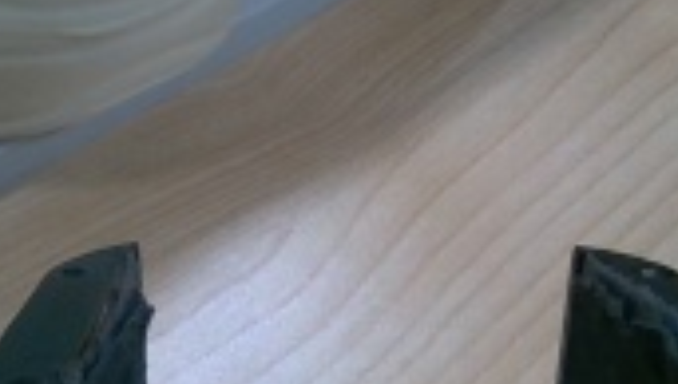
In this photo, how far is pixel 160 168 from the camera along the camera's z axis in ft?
0.627

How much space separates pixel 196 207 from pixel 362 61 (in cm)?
6.1

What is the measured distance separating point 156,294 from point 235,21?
0.224ft

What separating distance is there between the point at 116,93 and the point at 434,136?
8.2 cm

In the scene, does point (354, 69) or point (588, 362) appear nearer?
point (588, 362)

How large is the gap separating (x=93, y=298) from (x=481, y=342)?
0.380 feet

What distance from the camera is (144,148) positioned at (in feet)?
0.632

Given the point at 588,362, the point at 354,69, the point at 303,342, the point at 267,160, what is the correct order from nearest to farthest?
1. the point at 588,362
2. the point at 303,342
3. the point at 267,160
4. the point at 354,69

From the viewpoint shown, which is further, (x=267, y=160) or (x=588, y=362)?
(x=267, y=160)

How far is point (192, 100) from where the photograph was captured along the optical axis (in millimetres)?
203

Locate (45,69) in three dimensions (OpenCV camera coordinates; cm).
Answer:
(-5.2, -2.1, 15.1)

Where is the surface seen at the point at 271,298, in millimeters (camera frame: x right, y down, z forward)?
(-14, 23, 180)

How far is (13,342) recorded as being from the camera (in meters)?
0.079

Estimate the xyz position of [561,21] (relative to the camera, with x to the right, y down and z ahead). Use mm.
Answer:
(59, -45, 246)

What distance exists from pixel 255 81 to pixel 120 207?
0.159ft

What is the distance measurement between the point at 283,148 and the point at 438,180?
37mm

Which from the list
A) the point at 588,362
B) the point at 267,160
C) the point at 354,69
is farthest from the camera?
the point at 354,69

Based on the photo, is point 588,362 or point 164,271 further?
point 164,271

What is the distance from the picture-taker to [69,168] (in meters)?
0.186

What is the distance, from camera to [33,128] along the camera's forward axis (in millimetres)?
164

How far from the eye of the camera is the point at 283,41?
219 mm

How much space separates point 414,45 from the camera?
0.228m

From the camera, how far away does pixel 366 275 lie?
0.620 ft
